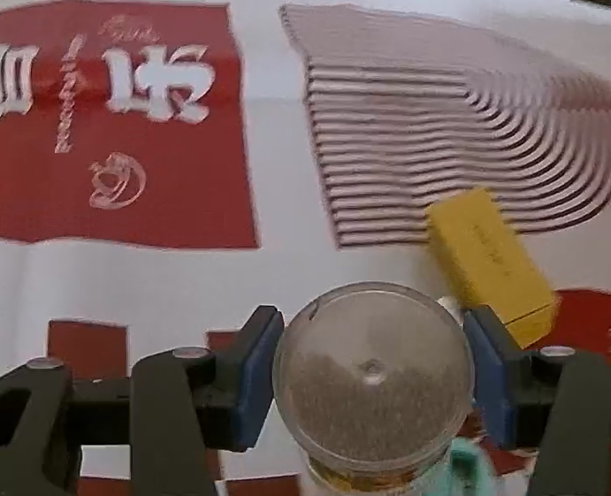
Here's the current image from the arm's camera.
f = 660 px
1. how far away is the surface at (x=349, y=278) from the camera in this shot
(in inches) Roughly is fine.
12 in from the camera.
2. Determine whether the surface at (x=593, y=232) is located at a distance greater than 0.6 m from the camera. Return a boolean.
false
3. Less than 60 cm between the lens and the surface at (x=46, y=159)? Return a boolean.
true
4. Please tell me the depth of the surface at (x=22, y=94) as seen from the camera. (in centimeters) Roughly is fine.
Maybe 34 cm.
